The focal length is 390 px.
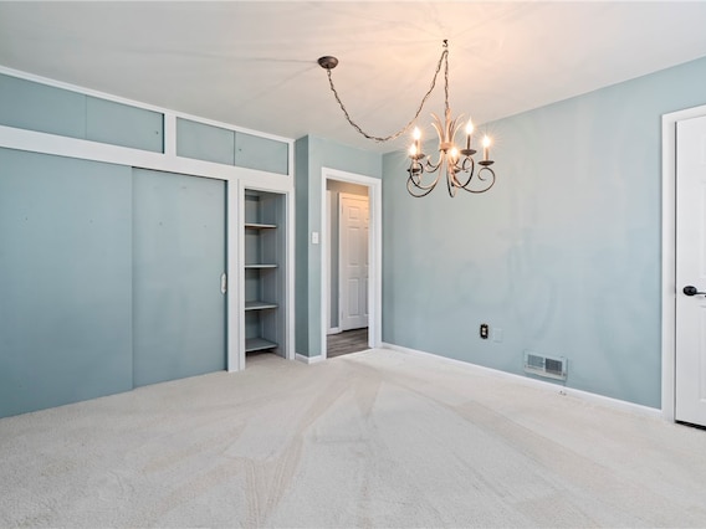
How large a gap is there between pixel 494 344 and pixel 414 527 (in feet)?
7.83

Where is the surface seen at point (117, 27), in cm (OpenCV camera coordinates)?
(-135, -136, 225)

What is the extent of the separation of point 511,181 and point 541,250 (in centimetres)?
69

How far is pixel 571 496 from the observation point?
1.85 m

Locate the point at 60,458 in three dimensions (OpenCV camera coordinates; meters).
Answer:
(-1.65, 1.10, 2.21)

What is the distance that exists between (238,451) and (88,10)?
257cm

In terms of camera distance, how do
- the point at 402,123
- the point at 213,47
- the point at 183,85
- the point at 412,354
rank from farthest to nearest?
the point at 412,354, the point at 402,123, the point at 183,85, the point at 213,47

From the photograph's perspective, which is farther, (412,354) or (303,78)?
(412,354)

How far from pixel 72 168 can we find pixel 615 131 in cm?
414

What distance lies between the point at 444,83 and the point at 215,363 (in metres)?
3.25

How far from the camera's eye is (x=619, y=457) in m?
2.20

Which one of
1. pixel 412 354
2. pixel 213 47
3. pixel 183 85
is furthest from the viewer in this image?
pixel 412 354

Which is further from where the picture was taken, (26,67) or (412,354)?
(412,354)

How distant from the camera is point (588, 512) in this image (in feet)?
5.70

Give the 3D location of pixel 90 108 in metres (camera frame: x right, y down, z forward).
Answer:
(-2.05, -1.22, 3.06)

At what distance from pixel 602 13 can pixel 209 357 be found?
3964 mm

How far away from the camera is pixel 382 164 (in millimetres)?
4877

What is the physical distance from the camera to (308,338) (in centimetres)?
422

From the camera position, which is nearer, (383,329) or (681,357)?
(681,357)

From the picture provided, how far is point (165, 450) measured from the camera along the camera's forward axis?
2.31m

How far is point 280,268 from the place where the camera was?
4.47 m

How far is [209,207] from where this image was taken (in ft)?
12.4

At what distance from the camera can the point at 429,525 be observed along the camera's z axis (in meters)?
1.67
